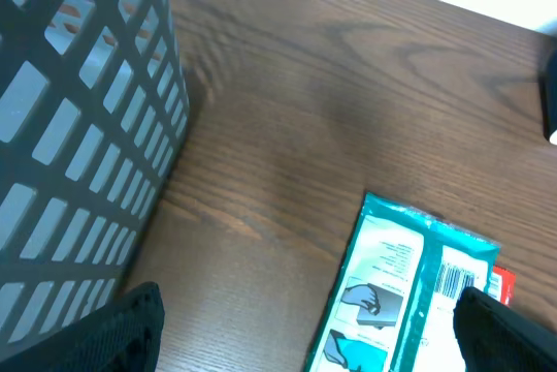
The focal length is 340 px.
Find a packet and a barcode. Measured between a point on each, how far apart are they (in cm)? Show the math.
Packet: pixel (416, 258), depth ~ 30.7 cm
Barcode: pixel (454, 277), depth ~ 30.7 cm
Offset across the image ~ 3.9 cm
Depth offset = 30.7 - 30.7 = 0.0 cm
Distance = sqrt(offset across the image**2 + depth offset**2) = sqrt(3.9**2 + 0.0**2) = 3.9 cm
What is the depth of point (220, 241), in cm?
30.6
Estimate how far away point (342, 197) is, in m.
0.33
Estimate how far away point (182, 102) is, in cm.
26.2
